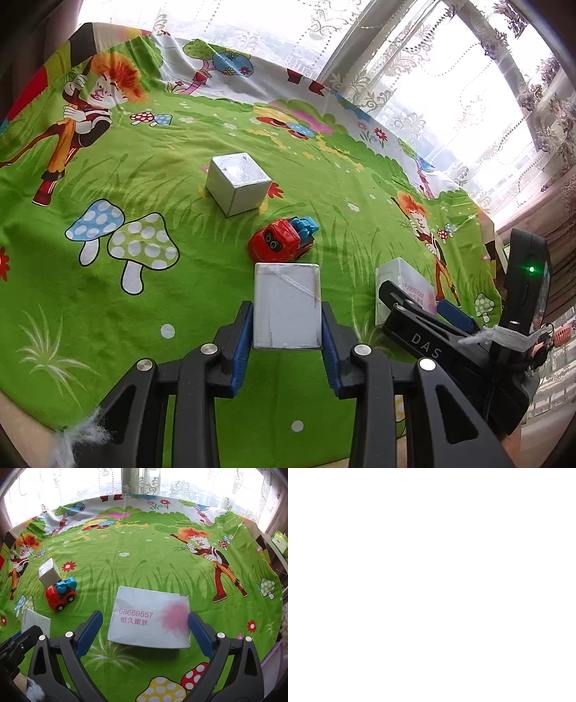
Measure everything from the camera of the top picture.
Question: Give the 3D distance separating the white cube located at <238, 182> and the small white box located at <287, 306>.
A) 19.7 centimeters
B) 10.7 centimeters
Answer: B

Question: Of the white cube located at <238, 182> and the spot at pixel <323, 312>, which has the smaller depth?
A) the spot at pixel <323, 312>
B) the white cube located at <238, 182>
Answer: A

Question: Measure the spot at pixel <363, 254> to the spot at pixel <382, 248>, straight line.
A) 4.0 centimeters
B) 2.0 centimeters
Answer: A

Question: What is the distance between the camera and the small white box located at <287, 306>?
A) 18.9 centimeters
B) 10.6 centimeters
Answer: B

